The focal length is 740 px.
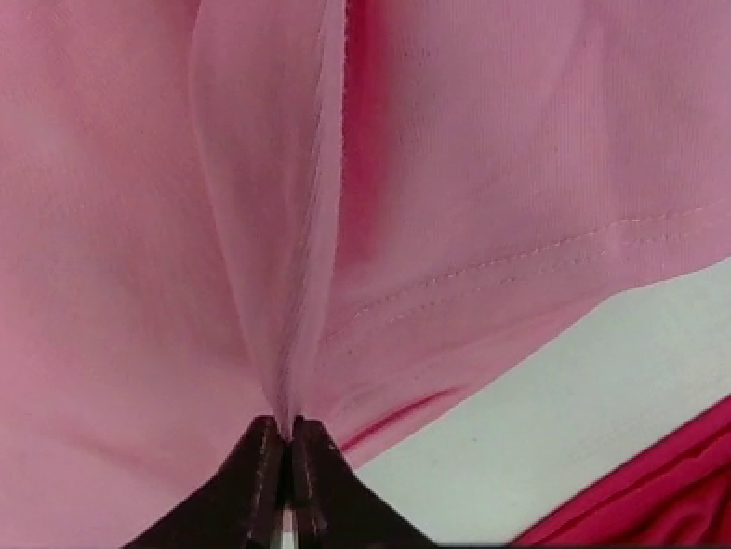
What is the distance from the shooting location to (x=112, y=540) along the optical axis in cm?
19.9

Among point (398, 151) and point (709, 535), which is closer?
point (398, 151)

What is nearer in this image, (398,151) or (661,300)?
(398,151)

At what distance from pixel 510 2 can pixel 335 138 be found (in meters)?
0.035

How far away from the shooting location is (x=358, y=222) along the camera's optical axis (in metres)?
0.144

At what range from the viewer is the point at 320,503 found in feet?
0.303

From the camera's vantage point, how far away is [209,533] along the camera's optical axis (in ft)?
0.266

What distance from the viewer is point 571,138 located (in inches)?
5.57

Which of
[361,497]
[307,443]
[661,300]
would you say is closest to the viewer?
[361,497]

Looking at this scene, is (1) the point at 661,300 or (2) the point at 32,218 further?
(1) the point at 661,300

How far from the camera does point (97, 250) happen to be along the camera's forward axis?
14.0 cm

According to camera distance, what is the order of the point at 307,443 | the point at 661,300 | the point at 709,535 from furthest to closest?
the point at 709,535, the point at 661,300, the point at 307,443

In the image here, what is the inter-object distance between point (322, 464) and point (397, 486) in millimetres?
118

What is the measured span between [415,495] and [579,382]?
6.0 centimetres

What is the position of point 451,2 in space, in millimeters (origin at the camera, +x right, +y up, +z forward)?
(13, 42, 120)

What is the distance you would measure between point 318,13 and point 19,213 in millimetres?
65

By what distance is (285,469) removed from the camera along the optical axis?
0.107 metres

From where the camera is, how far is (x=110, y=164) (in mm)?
129

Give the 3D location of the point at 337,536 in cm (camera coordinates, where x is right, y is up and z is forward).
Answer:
(-0.3, -3.0, 8.2)

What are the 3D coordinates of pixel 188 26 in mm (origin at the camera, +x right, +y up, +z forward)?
(-29, 40, 119)

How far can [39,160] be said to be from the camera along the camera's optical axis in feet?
0.409

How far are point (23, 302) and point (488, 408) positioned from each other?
12.7 cm

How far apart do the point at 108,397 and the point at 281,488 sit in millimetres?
80
